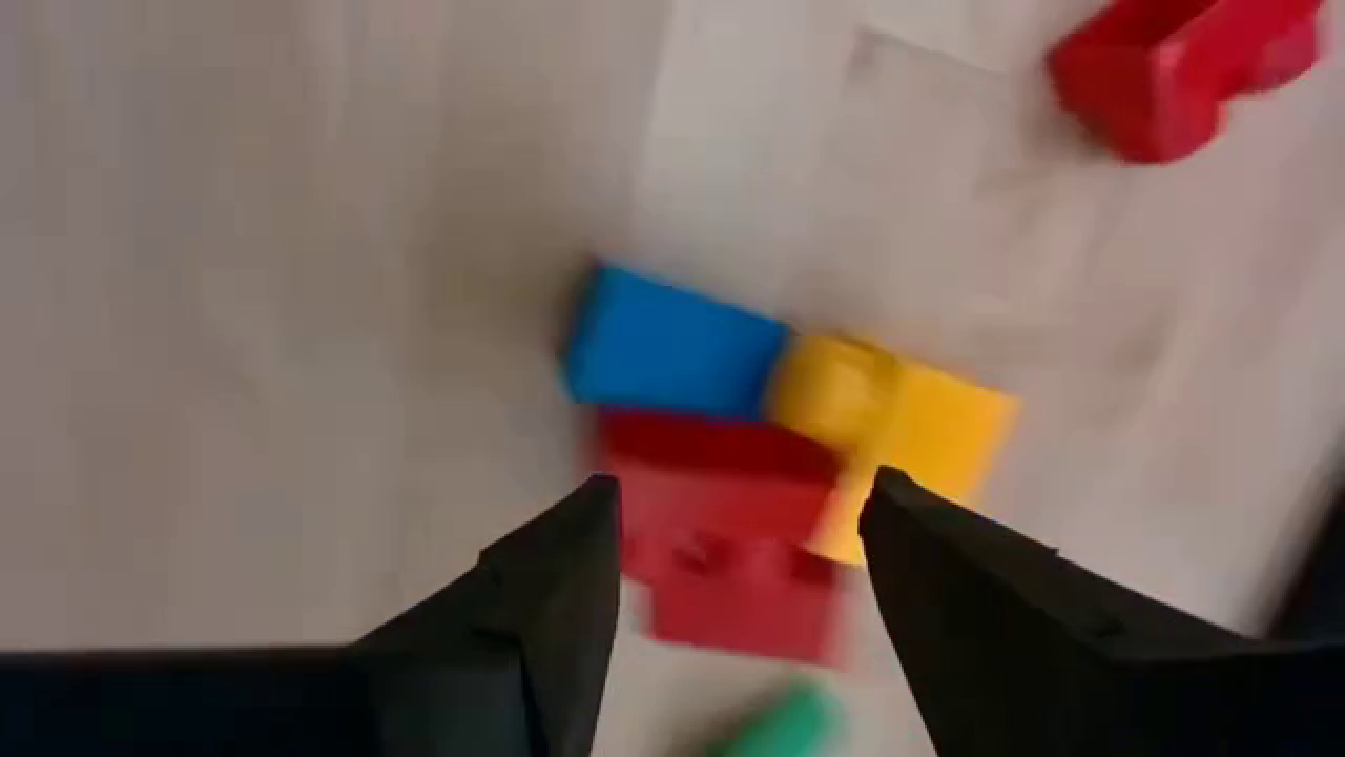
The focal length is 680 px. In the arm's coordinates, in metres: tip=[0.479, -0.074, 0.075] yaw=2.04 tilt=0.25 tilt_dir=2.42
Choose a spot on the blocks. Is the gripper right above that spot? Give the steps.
Blocks: pixel (768, 451)
Going straight down, the gripper lands at: (661, 393)
Gap right in the image ≈ 0.024 m
Gap up in the image ≈ -0.014 m
Image right, in the arm's axes = (cos(yaw), sin(yaw)) = (cos(2.04), sin(2.04)) = (-0.452, 0.892)
Image up, in the arm's axes = (-sin(yaw), cos(yaw)) = (-0.892, -0.452)
Move = gap right × image right + gap up × image up = 0.024 × (-0.452, 0.892) + (-0.014) × (-0.892, -0.452) = (0.002, 0.028) m
New position = tip + move = (0.479, -0.074) + (0.002, 0.028) = (0.481, -0.046) m
Distance to move = √(0.002² + 0.028²) = 0.028 m
Lined up (within 0.02 m)? 0.028 ≥ 0.02, so no
